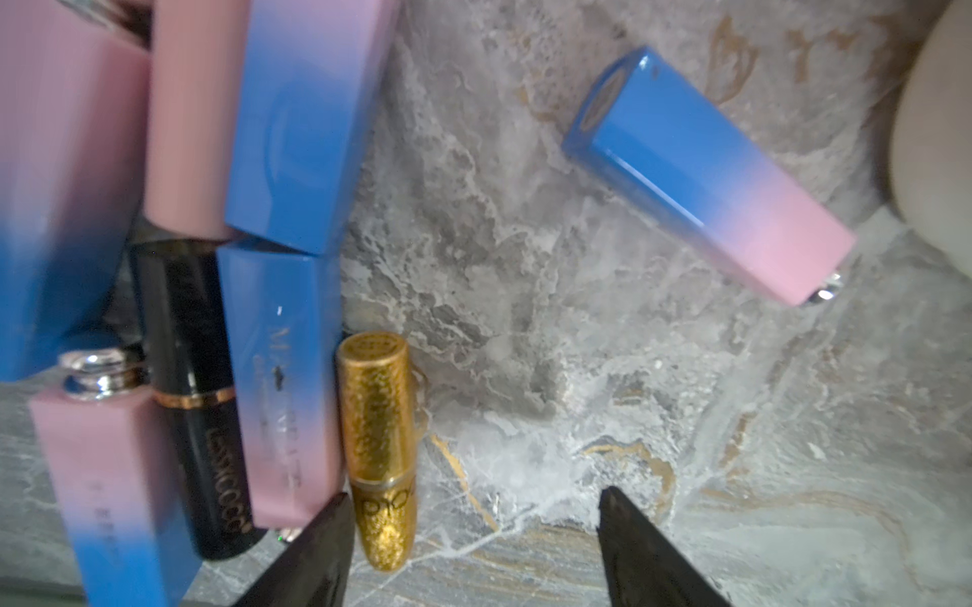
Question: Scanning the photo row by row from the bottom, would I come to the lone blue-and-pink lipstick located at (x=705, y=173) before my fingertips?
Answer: no

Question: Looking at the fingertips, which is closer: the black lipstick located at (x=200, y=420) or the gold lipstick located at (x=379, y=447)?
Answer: gold lipstick

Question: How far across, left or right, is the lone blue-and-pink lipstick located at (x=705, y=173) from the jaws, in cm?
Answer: 4.8 to the right

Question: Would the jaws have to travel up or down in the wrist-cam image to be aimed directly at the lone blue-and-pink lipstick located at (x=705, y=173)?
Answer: up

